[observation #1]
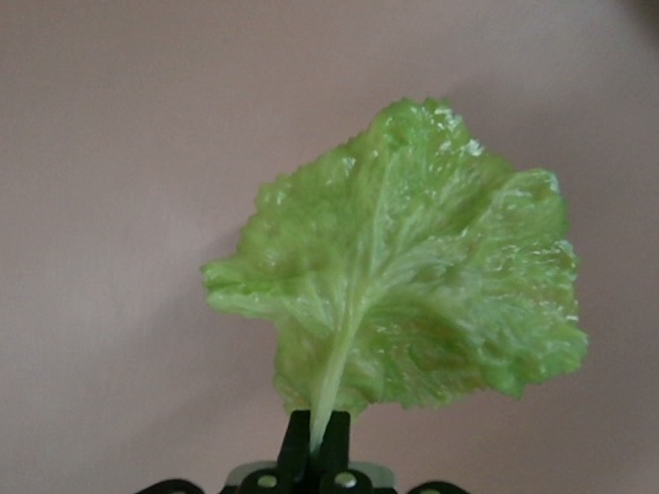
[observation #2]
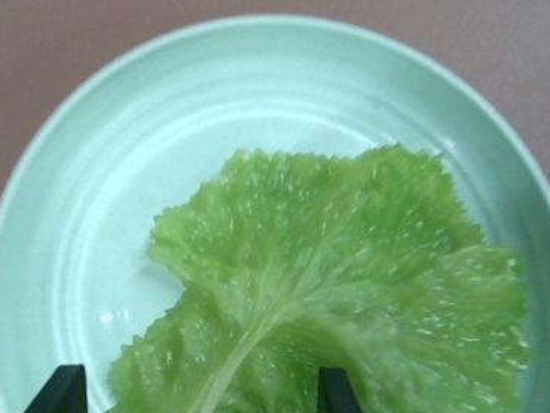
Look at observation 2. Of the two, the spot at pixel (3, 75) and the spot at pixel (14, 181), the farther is the spot at pixel (3, 75).
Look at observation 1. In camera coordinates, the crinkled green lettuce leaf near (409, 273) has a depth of 15 cm.
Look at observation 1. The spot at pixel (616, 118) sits 29 cm from the camera.
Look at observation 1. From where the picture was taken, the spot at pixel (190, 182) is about 29 cm away.
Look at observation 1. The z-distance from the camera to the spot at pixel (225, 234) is 29 cm.
